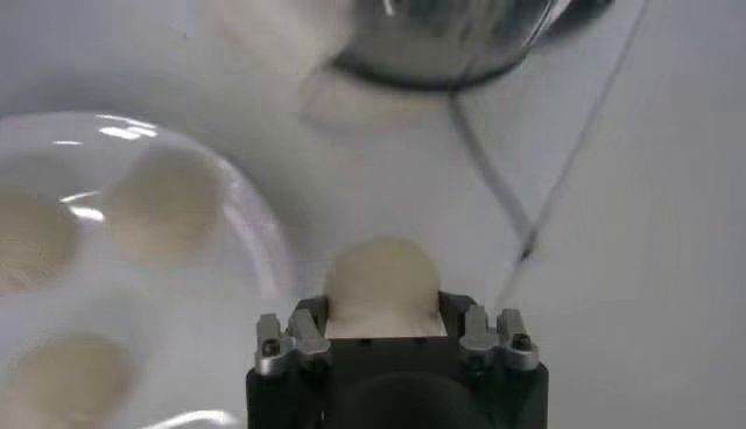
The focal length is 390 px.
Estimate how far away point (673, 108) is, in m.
0.591
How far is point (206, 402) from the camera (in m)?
0.351
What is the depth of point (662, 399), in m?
0.589
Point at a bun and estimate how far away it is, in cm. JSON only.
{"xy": [382, 280], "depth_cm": 22.9}
